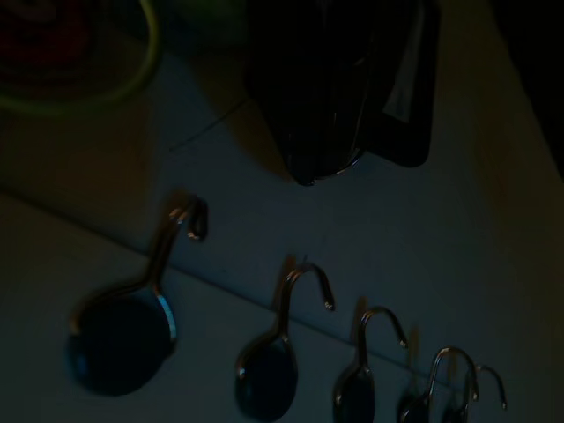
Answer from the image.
**Estimate depth: the spot at (178, 278).
A. 227 millimeters
B. 87 millimeters
C. 140 millimeters**
B

**how far apart the spot at (330, 340) and the spot at (308, 370)
(in mm) No need to be exact.**
13 millimeters

**distance from camera to the spot at (264, 327)?
A. 102 millimeters
B. 57 millimeters
C. 182 millimeters
D. 32 millimeters**
A

**The spot at (330, 340) is how far from the camera?
A. 120 millimeters
B. 55 millimeters**
A

**Taking 160 millimeters as the threshold, is the spot at (219, 330) beyond it from the camera?
A. Yes
B. No**
B

**Depth reading at the spot at (31, 355)?
A. 66 millimeters
B. 111 millimeters
C. 311 millimeters
D. 186 millimeters**
A

**Please report the distance between the lens and the spot at (45, 242).
A. 12 millimeters
B. 21 millimeters
C. 70 millimeters
D. 39 millimeters**
C

**Is the spot at (308, 370) more than 67 millimeters from where the picture was taken?
A. Yes
B. No**
A

